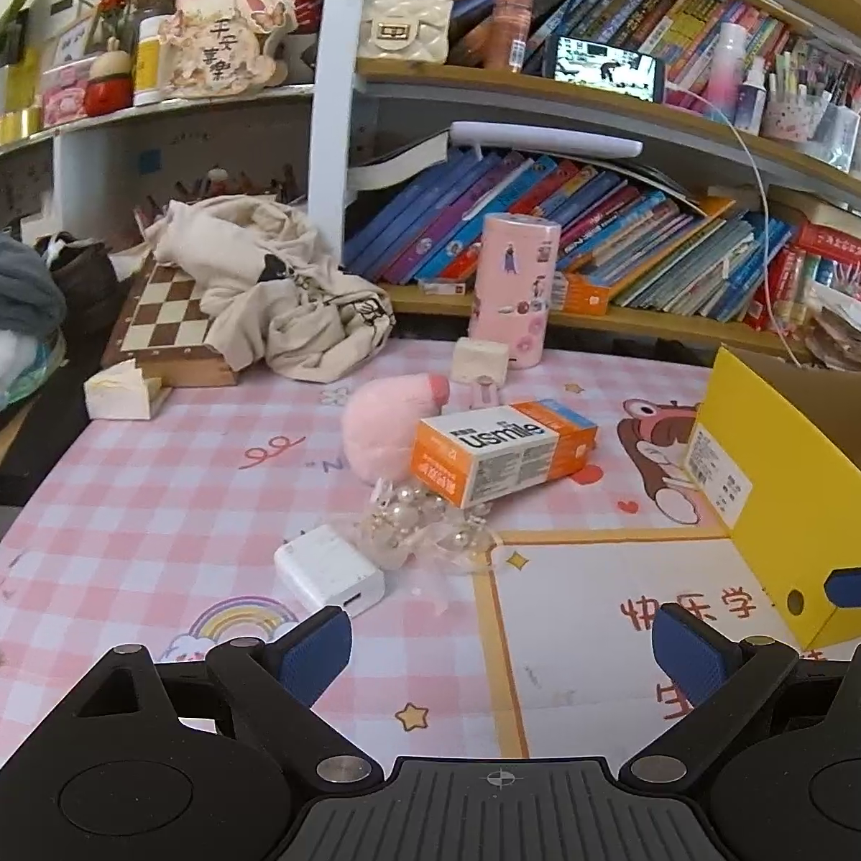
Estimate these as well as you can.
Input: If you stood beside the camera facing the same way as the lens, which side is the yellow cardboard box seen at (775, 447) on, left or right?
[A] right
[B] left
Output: [A] right
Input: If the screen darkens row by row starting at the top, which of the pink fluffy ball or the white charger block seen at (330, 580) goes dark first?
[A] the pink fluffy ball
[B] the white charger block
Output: [A] the pink fluffy ball
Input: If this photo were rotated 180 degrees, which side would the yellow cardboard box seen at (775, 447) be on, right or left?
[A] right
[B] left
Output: [B] left
